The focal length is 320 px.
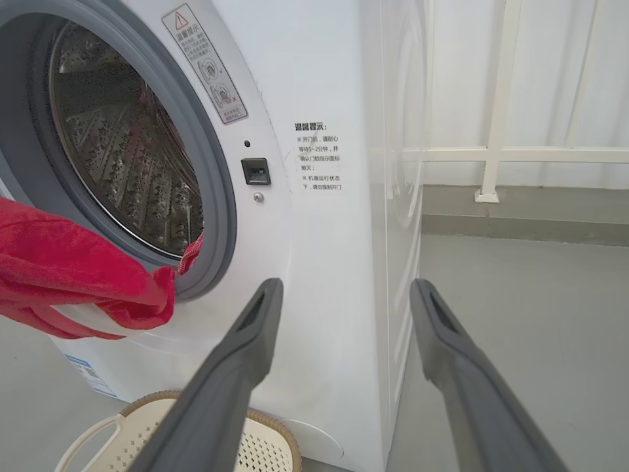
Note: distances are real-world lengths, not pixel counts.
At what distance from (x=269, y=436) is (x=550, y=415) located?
439mm

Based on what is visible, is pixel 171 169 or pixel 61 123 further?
pixel 171 169

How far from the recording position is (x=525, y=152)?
0.909m

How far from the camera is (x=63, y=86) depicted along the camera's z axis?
0.414 metres

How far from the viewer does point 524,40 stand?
2.719 feet

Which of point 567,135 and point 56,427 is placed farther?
point 567,135

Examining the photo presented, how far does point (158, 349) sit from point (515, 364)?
603 millimetres

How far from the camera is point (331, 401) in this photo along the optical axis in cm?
35.5

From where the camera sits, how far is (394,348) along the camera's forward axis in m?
0.382

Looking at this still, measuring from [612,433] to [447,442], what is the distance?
249mm

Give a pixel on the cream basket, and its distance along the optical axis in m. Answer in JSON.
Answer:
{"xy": [133, 432], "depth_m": 0.458}

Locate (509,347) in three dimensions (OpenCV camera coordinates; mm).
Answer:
(382, 220, 602)

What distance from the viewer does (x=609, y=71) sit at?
2.581ft

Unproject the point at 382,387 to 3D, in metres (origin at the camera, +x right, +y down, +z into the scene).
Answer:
(0.071, 0.160, 0.332)

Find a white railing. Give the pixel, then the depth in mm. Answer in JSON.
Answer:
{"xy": [572, 153], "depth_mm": 868}

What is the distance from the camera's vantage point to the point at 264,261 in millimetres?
309

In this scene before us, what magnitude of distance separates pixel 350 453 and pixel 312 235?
0.315m

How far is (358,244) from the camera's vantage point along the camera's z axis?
240mm

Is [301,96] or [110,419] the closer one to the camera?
[301,96]
